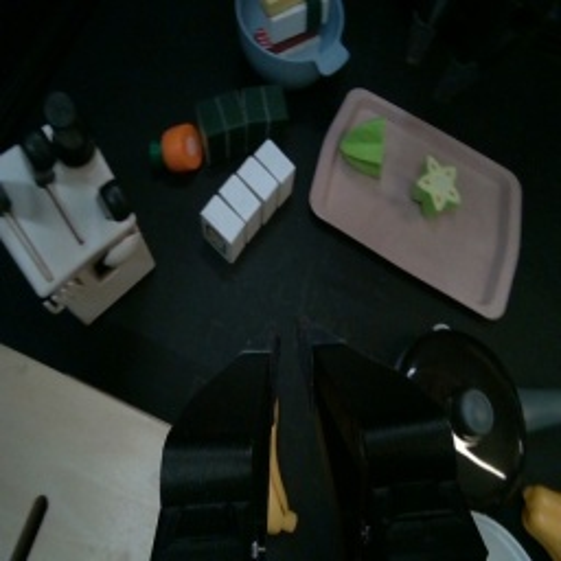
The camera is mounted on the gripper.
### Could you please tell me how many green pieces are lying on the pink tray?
There are two green pieces on the pink tray.

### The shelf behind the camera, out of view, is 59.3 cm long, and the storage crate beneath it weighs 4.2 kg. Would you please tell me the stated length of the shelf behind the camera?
59.3 cm

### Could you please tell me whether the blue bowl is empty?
No, the blue bowl has several items in it.

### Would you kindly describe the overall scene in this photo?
A black gripper reaches over a dark surface set out with what look like toy kitchen items. Around it are a tray with play food, a blue bowl, a utensil block, a pan with a lid and a pale board. The lighting is rather dim.

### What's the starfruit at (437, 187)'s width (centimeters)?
4.0

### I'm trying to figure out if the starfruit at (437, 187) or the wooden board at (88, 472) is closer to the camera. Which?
wooden board

